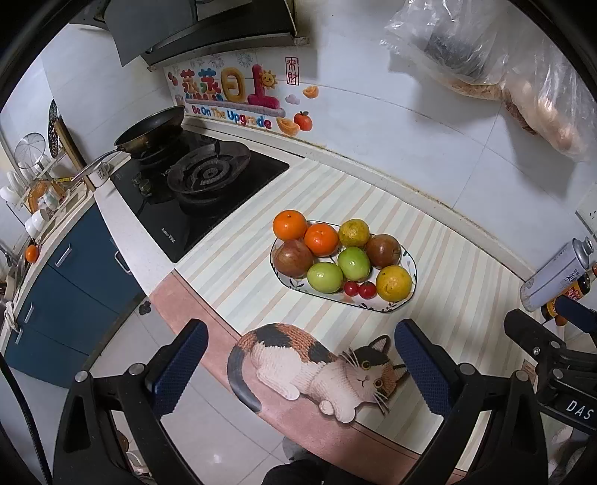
Is the green apple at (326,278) too wide for fingers limited to a 10 cm opening? True or false? -> False
The yellow citrus fruit at (392,282) is the destination. Which way should the patterned oval plate at (301,285) be pushed: left or right? -> right
Is the lemon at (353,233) too wide for a 3.2 cm grip? True or false? -> True
Along the camera's axes, how far is it from the green apple at (326,278) to the lemon at (353,233) in each of left/right, up/down and forward/back? Answer in cm. Roughly is fine. Use signs: + is left and up and forward. -> -5, 8, 3
